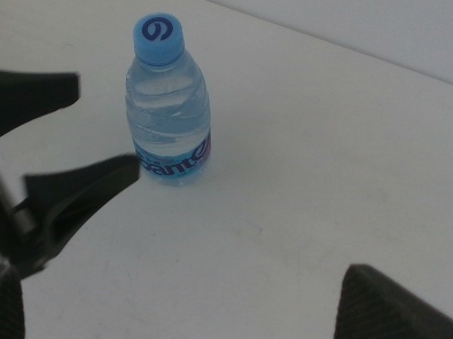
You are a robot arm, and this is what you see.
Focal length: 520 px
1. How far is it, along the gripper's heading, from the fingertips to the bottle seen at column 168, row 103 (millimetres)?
235
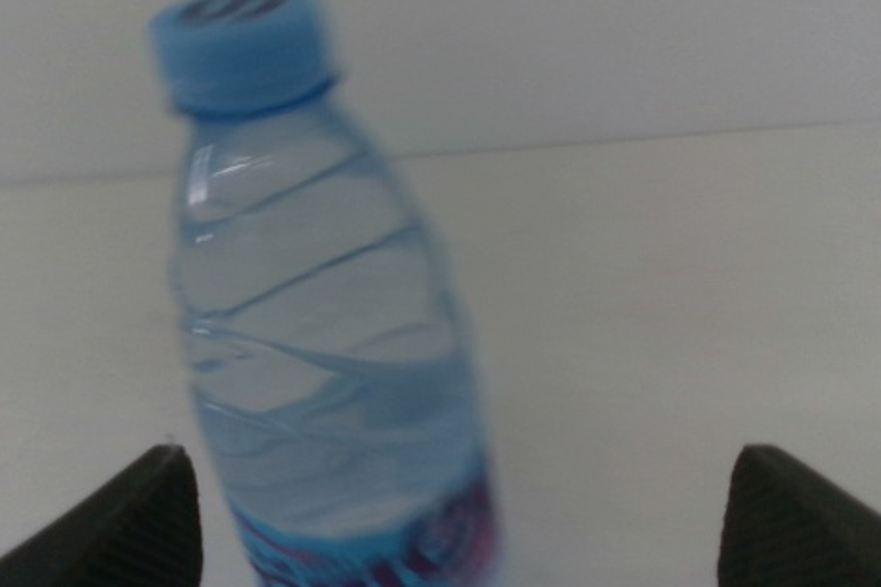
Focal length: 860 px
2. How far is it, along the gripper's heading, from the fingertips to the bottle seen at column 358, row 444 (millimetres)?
50
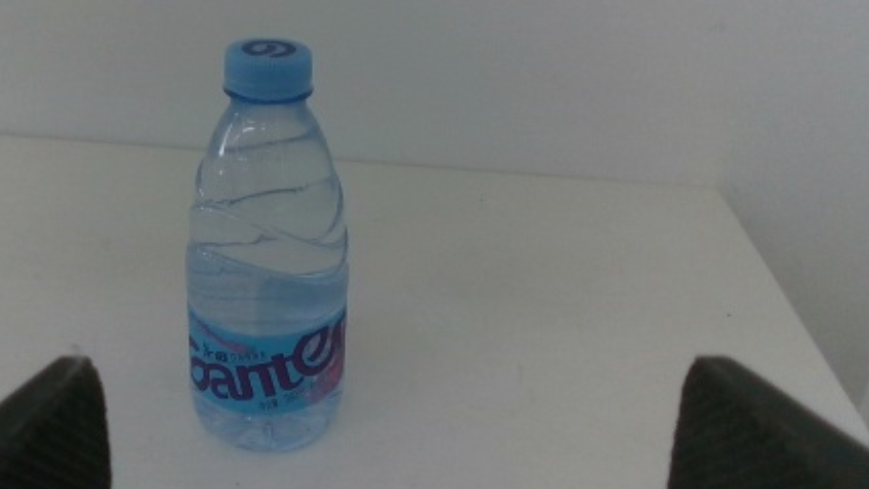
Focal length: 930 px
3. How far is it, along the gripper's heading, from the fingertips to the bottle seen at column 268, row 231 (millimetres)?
207
